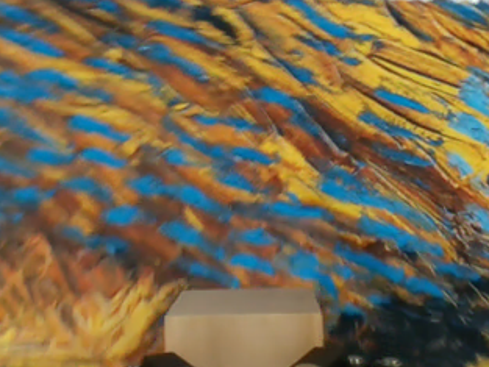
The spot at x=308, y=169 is 0 mm above the table.
